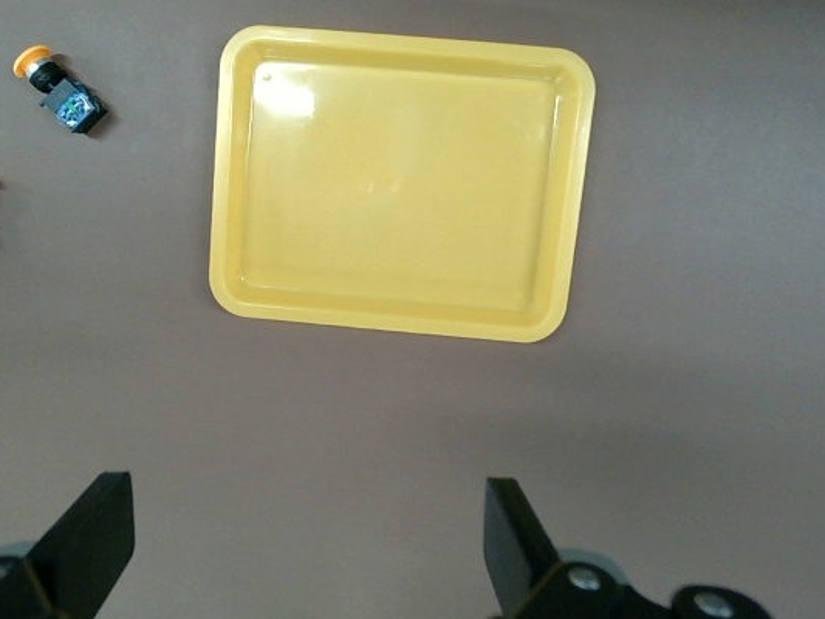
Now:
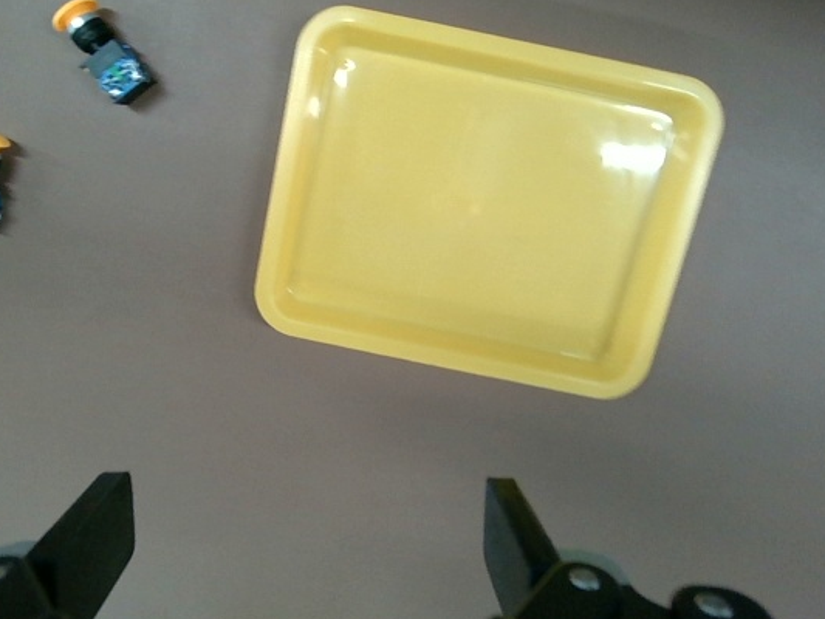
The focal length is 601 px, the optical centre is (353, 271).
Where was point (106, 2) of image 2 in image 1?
[58, 48]
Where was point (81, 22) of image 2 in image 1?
[36, 67]
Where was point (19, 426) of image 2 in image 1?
[20, 428]
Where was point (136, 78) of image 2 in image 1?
[88, 108]
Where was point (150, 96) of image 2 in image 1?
[104, 124]
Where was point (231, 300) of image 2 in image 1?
[193, 294]
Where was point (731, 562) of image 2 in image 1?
[674, 484]
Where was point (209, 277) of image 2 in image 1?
[171, 275]
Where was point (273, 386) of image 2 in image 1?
[238, 366]
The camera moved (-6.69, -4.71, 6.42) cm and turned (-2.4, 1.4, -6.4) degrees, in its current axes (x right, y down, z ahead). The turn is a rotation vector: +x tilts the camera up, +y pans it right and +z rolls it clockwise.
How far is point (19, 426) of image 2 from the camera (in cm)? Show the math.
In image 1: (20, 428)
Lens distortion: small
Without the rotation = (20, 428) rotated by (2.4, -1.4, 6.4) degrees = (-11, 365)
Disparity in y = 365 − 426 = -61 px
Pixels from centre = 365 − 271 = 94 px
Depth = (focal length × move down − pixels from centre × move ahead) ÷ disparity = (601 × (-4.71) − 94 × 6.42) ÷ (-61) = (-2830.71 − 603.48) ÷ (-61) = -3434.19 ÷ (-61) = 56.3 cm
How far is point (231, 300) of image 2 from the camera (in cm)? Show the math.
In image 1: (193, 294)
Lens distortion: small
Without the rotation = (193, 294) rotated by (2.4, -1.4, 6.4) degrees = (177, 250)
Disparity in x = 177 − 231 = -54 px
Pixels from centre = 177 − 353 = -176 px
Depth = (focal length × move right − pixels from centre × move ahead) ÷ disparity = (601 × (-6.69) − (-176) × 6.42) ÷ (-54) = (-4020.69 − (-1129.92)) ÷ (-54) = -2890.77 ÷ (-54) = 53.5 cm
